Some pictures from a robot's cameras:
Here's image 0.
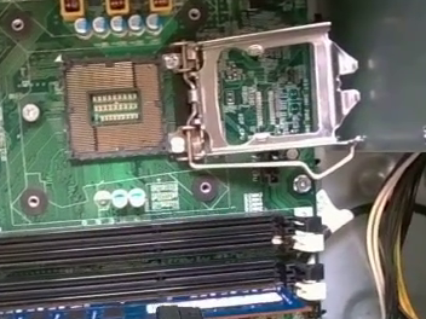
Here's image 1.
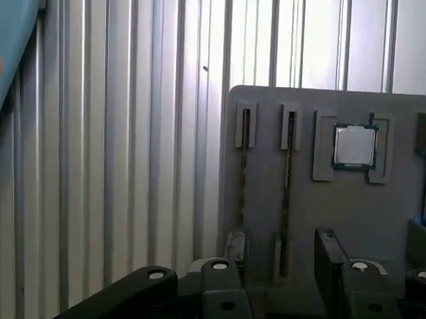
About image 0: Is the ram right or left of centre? Left.
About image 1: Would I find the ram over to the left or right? Right.
